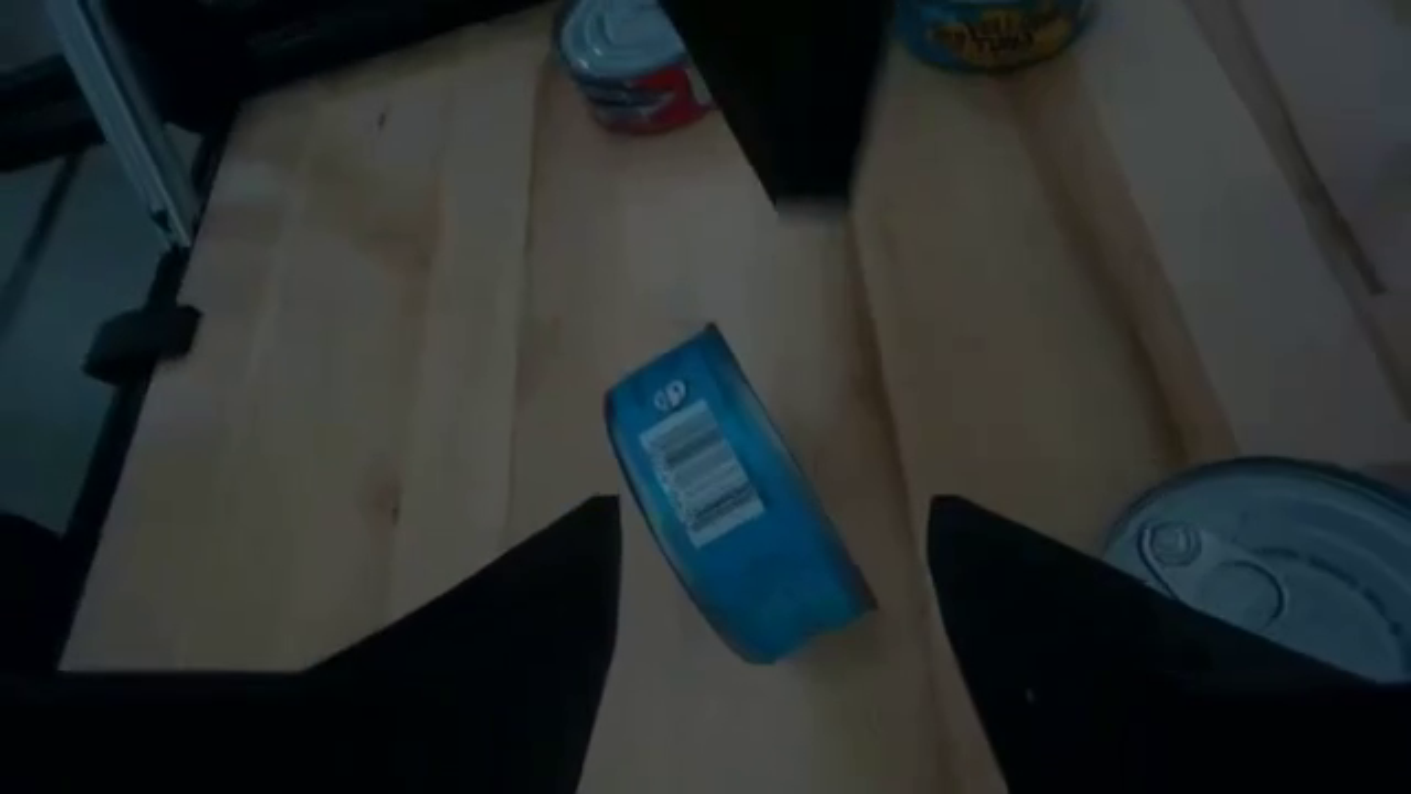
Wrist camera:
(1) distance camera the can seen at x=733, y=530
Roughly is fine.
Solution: 15 centimeters
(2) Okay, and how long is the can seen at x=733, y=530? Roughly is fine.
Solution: 7 centimeters
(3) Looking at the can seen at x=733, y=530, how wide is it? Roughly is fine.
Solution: 3 centimeters
